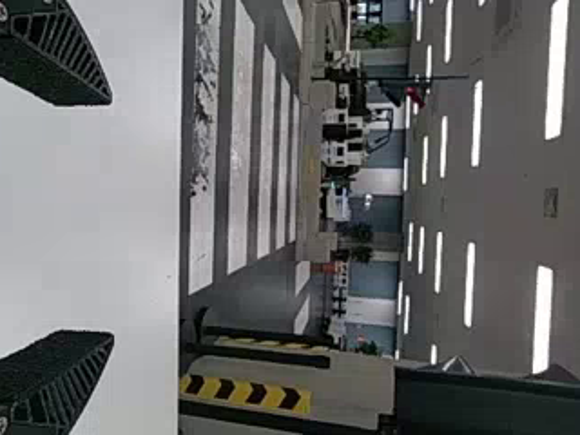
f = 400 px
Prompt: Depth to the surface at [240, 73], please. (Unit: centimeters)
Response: 328.0 cm

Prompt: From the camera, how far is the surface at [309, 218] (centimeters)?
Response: 720.9 cm

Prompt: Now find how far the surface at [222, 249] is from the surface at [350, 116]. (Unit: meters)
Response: 7.640 m

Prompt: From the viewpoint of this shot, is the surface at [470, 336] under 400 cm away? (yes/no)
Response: No

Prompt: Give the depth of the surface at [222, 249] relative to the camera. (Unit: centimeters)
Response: 300.8 cm

